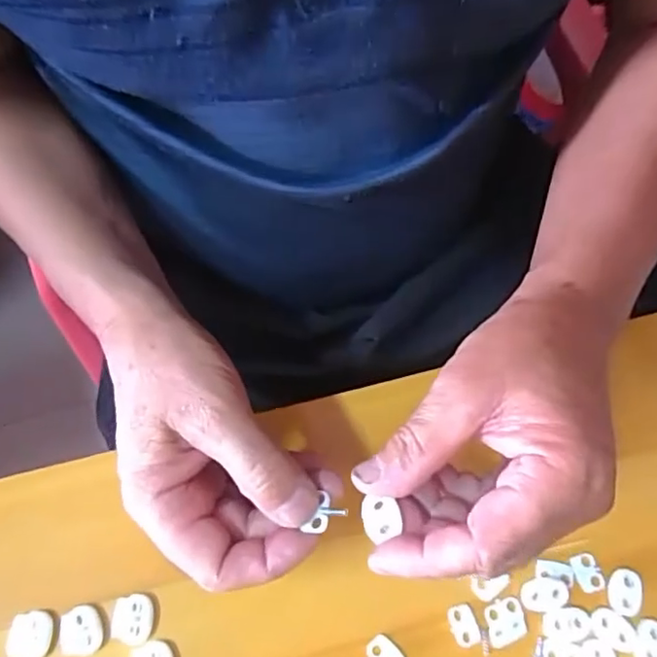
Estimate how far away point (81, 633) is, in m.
0.290
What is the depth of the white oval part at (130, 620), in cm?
29.4
